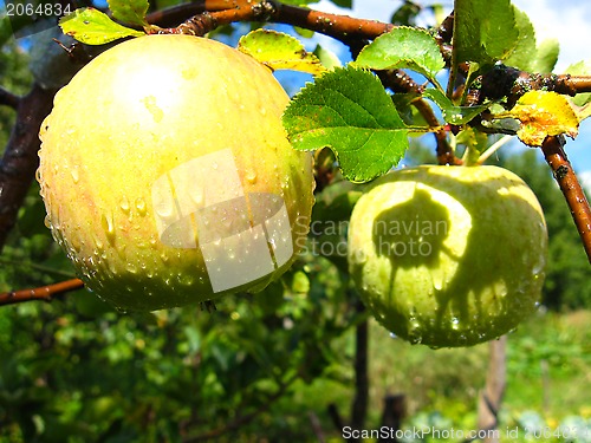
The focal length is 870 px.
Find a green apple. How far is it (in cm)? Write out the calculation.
Pixel: (173, 173)
Opposite edges: (97, 57), (251, 291)
Apparent size = sqrt((251 - 97)**2 + (291 - 57)**2) = 280 px
Real size ~ 8.3 cm
Distance from the camera = focal length * real size / apparent size = 870 * 8.3 / 280 = 25.8 cm
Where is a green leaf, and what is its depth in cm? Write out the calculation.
Pixel: (349, 123)
Opposite edges: (299, 92), (402, 156)
Apparent size = sqrt((402 - 299)**2 + (156 - 92)**2) = 121 px
Real size ~ 3.6 cm
Distance from the camera = focal length * real size / apparent size = 870 * 3.6 / 121 = 25.9 cm
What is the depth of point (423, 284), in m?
0.337
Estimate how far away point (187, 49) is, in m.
0.264
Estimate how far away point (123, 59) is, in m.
0.262
